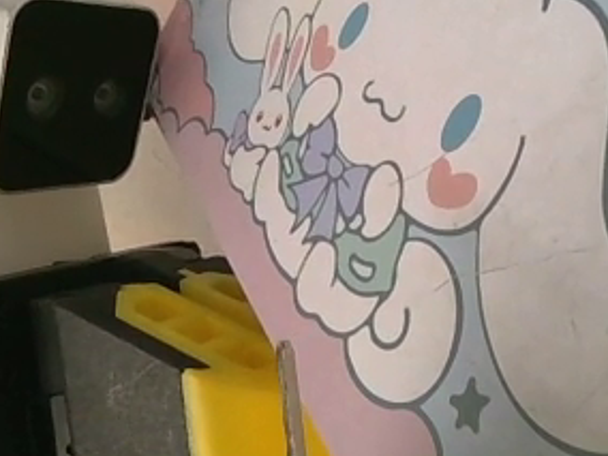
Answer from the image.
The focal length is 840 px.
<question>How far does the camera sit from the spot at <322, 305>? Answer in cm. Digits only.</question>
<answer>12.4</answer>
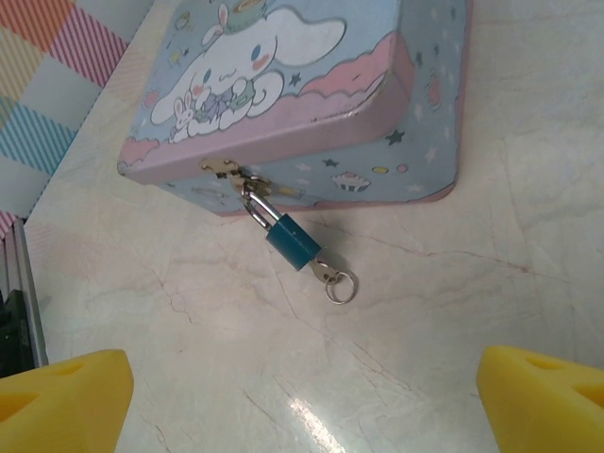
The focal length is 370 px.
<question>How far does the camera sit from the table located at <453, 311>? Answer in cm. Digits only.</question>
<answer>14.6</answer>
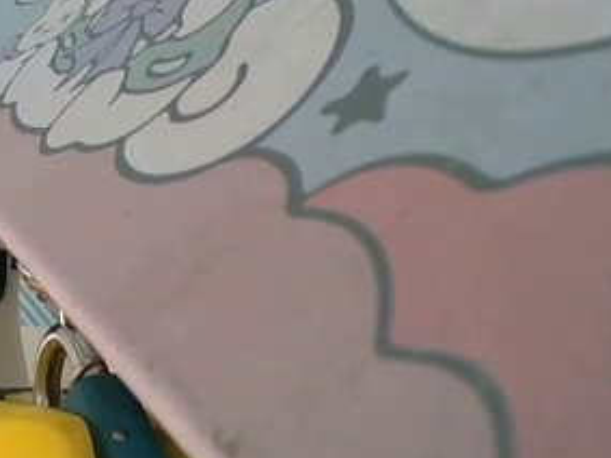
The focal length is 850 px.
<question>How far does the camera sit from the spot at <277, 204>? Answer in cm. Digits only.</question>
<answer>6.4</answer>
